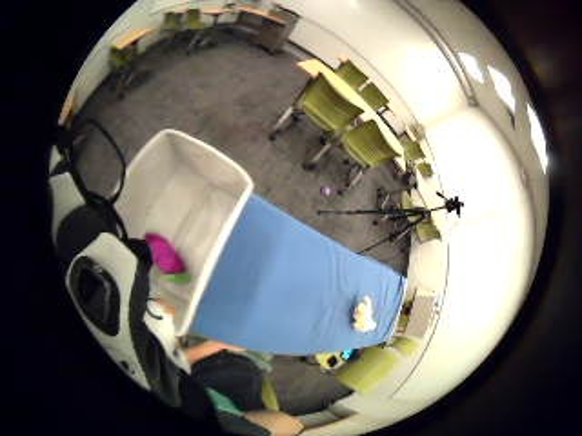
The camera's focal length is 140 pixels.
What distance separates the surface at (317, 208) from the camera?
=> 1.26 metres
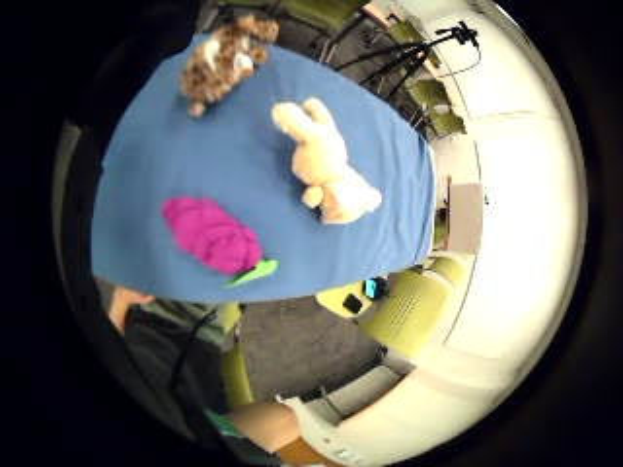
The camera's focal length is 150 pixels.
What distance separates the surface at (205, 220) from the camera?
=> 0.14 metres
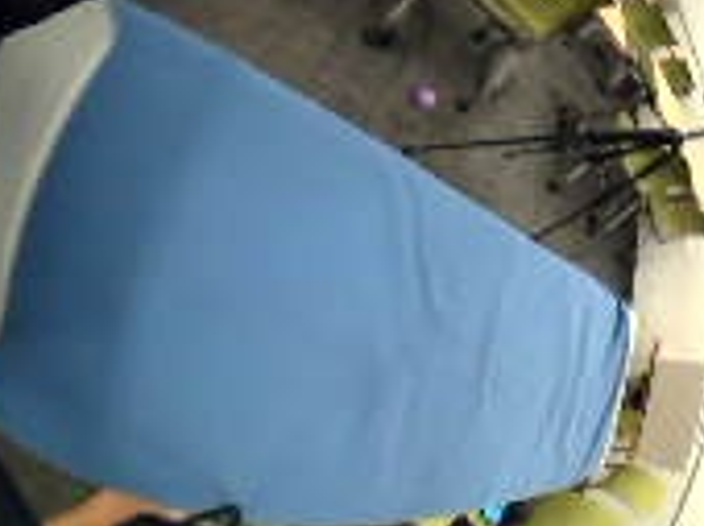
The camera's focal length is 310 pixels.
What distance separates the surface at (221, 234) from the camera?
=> 0.27 metres
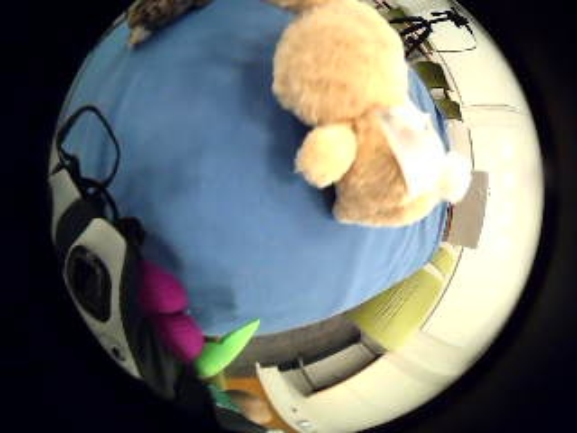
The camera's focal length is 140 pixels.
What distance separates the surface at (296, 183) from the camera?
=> 0.09 metres
